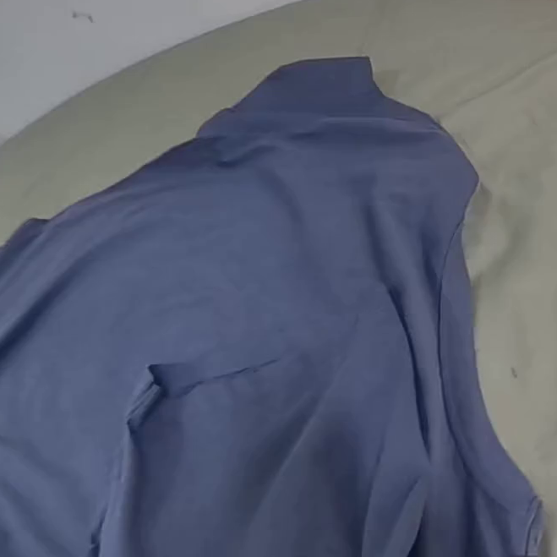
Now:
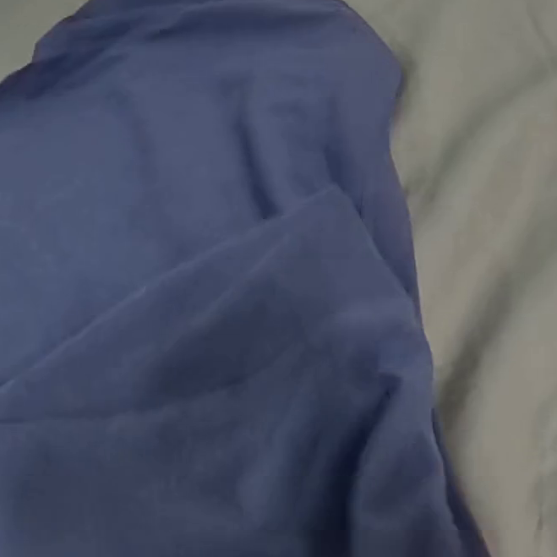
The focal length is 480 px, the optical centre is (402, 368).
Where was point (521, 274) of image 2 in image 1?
out of view
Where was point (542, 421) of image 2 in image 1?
out of view
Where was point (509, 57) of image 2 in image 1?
out of view
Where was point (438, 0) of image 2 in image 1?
[533, 159]
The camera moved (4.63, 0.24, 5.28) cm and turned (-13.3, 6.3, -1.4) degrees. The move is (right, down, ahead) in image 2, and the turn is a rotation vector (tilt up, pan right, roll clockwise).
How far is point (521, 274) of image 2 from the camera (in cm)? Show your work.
In image 1: out of view, so can't triangulate
Depth ≈ 17.0 cm
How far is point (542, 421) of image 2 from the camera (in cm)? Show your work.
In image 1: out of view, so can't triangulate
Depth ≈ 15.1 cm
